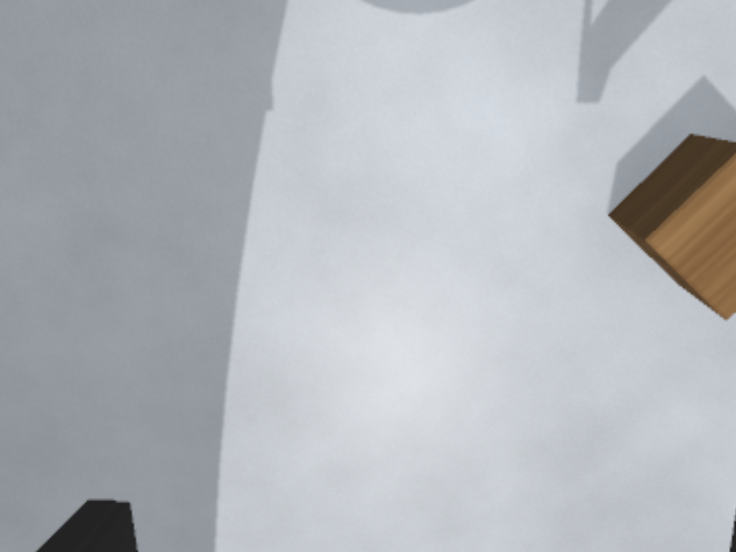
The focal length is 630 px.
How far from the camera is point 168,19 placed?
18.8 centimetres

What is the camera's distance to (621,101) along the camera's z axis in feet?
0.609

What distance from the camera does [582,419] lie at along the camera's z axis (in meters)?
0.218

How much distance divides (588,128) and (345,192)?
0.256ft

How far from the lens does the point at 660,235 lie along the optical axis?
163mm

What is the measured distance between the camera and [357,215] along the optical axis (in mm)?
201

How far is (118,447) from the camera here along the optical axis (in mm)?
232

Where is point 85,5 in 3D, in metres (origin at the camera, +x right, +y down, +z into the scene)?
(-0.081, -0.079, 0.188)

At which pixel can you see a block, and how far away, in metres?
(716, 221), 0.160 metres

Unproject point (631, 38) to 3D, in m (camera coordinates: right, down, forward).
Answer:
(0.078, -0.071, 0.180)

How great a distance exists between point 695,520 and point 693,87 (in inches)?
6.20

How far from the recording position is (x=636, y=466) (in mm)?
223

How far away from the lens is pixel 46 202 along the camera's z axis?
0.678 feet
